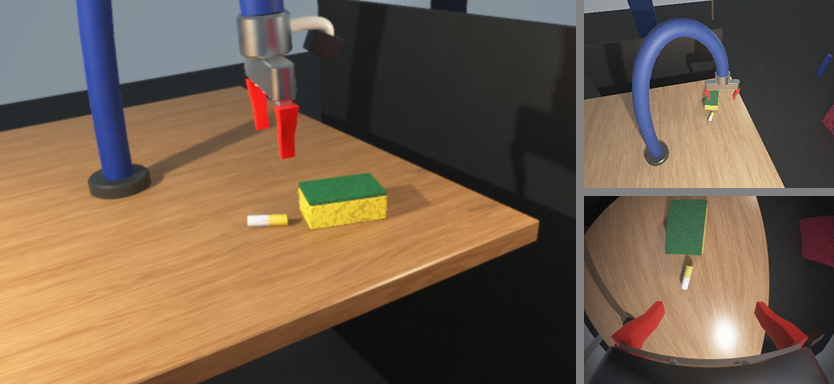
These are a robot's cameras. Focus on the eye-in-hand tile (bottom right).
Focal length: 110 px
Question: Can you tell me which is farther away, pixel (741, 326) or the sponge at (686, 227)?
Answer: pixel (741, 326)

Question: Is it the battery at (686, 277) or pixel (795, 244) that's farther from the camera?
Answer: pixel (795, 244)

Question: Quick check: how far is pixel (696, 201) from the sponge at (686, 227)?
Answer: roughly 48 mm

Question: Tell me the distance from the viewpoint to pixel (668, 331).
Answer: roughly 284 mm

Question: Which is further off, pixel (696, 201) or pixel (709, 243)?
Answer: pixel (709, 243)

Question: Between pixel (712, 331) and pixel (674, 274), which is at greater depth?
Answer: pixel (712, 331)

Question: How far are the battery at (686, 277) and pixel (712, 331) from each other?
Answer: roughly 166 mm

Question: Please give distance of pixel (741, 326) from pixel (709, 243).
Answer: roughly 223 mm

